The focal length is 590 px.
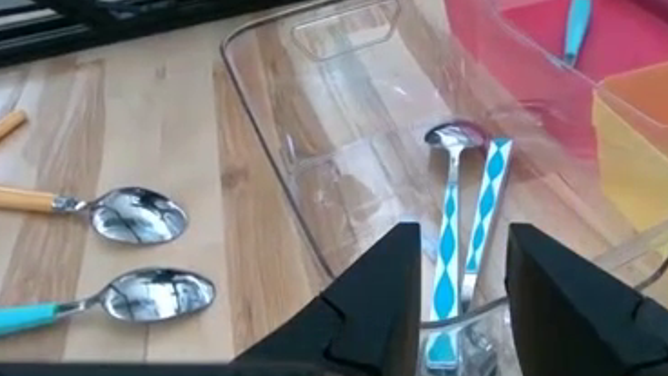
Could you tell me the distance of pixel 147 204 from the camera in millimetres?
409

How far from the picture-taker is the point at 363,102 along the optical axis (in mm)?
471

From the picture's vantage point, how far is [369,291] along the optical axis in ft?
0.256

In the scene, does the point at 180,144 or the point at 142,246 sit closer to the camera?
the point at 142,246

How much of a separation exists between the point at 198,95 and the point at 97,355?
25.9cm

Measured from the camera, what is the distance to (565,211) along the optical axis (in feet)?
1.122

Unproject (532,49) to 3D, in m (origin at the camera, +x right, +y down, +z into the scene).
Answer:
(0.129, -0.089, 0.366)

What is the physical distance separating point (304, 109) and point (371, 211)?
139 mm

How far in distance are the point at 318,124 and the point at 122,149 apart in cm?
15.3

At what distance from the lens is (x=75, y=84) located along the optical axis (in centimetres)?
58.0

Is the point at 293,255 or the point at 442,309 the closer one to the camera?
the point at 442,309

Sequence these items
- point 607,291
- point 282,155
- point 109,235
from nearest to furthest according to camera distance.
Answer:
point 607,291 → point 109,235 → point 282,155

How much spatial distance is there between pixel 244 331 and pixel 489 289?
13.0 centimetres

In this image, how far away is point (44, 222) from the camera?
1.393 feet

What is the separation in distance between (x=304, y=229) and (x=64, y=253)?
0.500 feet

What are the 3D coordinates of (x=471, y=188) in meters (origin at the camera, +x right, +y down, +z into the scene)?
(0.088, 0.000, 0.369)

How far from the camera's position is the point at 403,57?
0.518m

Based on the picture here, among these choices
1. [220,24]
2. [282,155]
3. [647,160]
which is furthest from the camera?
[220,24]

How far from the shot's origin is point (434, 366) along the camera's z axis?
0.267 m

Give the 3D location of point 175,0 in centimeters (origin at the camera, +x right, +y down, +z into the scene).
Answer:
(-16.9, -20.2, 64.9)

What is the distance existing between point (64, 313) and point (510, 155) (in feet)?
0.933

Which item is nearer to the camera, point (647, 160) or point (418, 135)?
point (647, 160)

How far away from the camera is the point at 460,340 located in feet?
0.889
